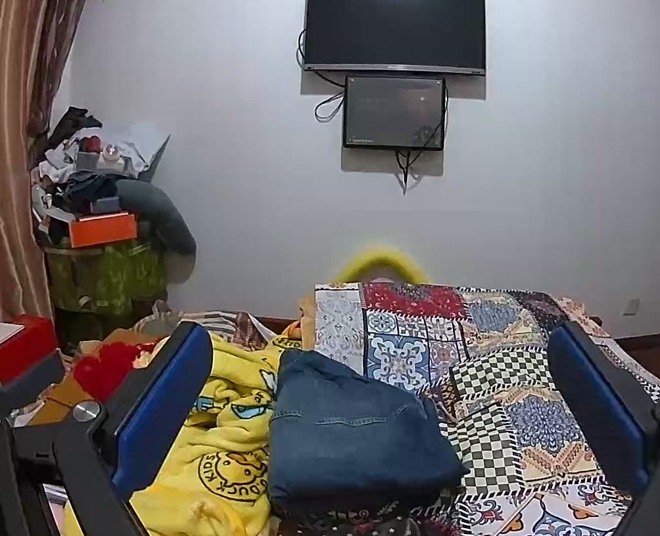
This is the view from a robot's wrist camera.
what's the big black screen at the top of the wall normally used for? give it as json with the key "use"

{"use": "watching shows and videos"}

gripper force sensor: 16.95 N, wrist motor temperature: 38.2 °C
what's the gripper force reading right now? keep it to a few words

16.95 N

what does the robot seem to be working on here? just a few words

folding clothes on a bed

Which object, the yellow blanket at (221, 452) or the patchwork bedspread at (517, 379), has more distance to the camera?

patchwork bedspread

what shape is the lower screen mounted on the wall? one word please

rectangular

